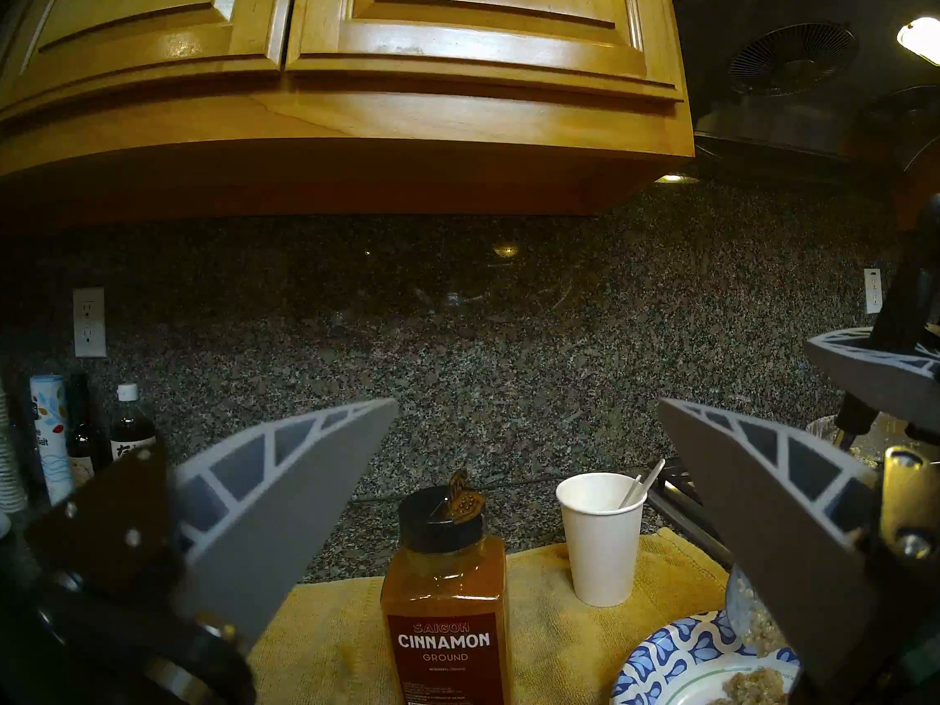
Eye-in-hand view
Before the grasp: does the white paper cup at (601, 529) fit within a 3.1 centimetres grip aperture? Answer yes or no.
No
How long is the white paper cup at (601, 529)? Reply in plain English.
The span of the white paper cup at (601, 529) along its longest direction is 12.6 centimetres.
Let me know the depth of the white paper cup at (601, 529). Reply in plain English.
The camera depth at the white paper cup at (601, 529) is 34.1 centimetres.
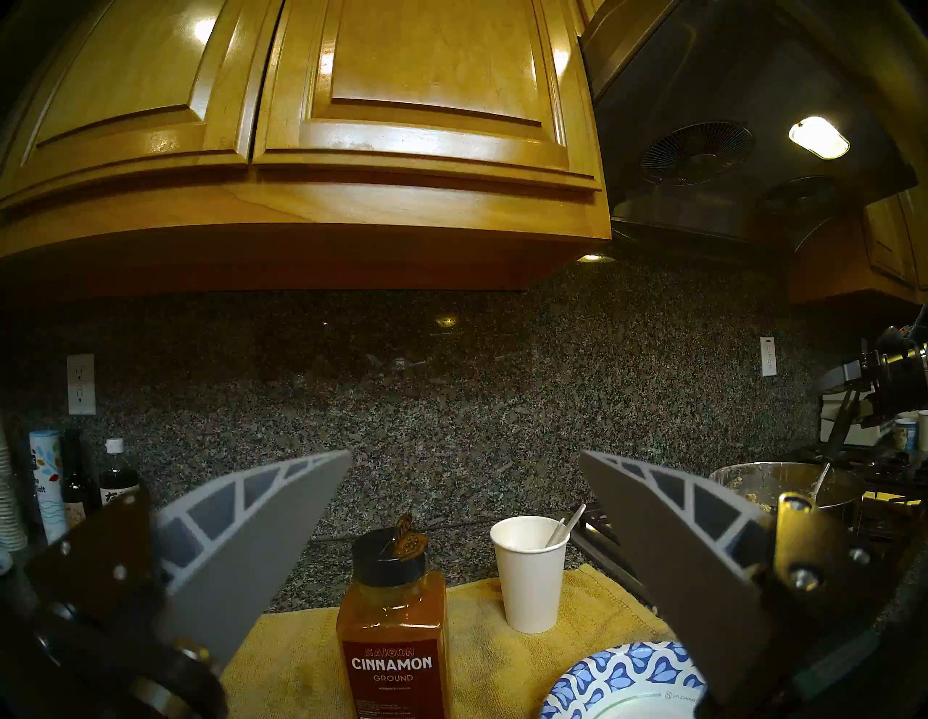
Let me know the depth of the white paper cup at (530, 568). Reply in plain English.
The camera depth at the white paper cup at (530, 568) is 34.2 centimetres.
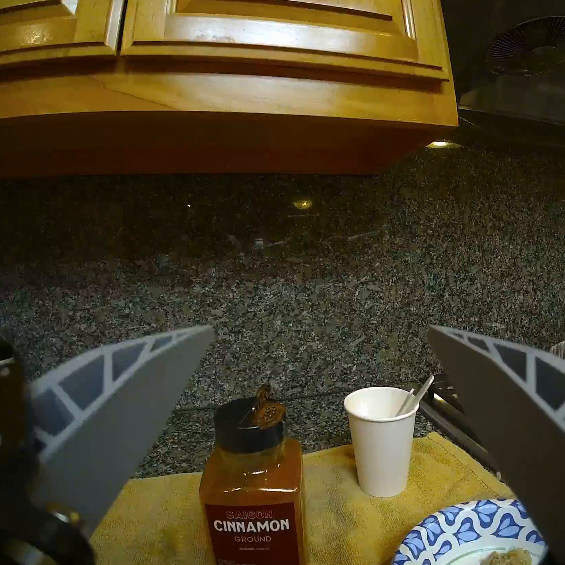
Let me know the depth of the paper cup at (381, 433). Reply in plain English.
The camera depth at the paper cup at (381, 433) is 34.1 centimetres.
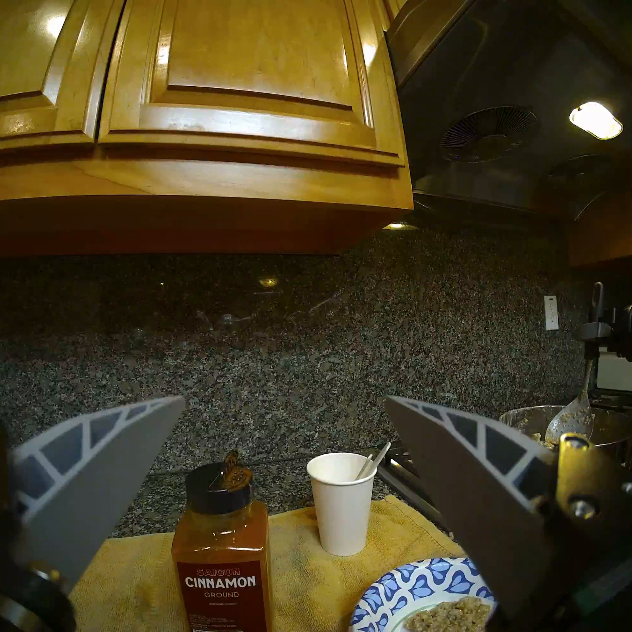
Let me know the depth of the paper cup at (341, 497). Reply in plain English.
The camera depth at the paper cup at (341, 497) is 34.2 centimetres.
